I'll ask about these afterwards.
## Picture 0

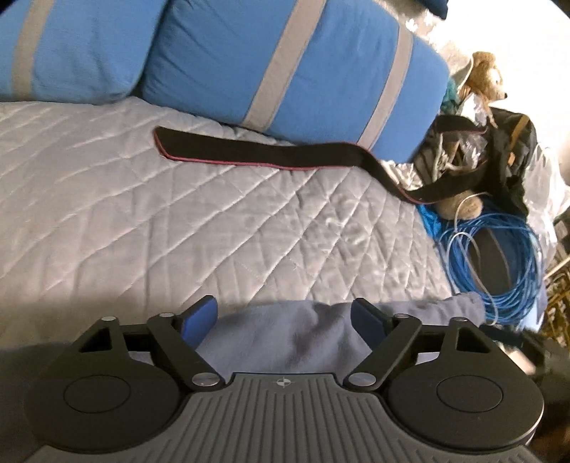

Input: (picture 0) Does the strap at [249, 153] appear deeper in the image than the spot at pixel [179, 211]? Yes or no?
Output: Yes.
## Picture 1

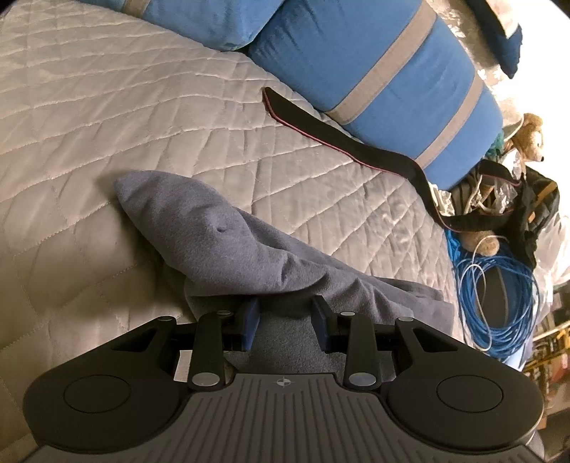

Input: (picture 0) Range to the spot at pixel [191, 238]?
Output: Depth: 248 mm.
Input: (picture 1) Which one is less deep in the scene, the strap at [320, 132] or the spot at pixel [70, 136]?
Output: the spot at pixel [70, 136]
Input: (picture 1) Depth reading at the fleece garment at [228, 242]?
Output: It's about 133 mm away.
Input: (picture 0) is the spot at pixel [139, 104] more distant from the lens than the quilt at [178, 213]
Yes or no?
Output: Yes.
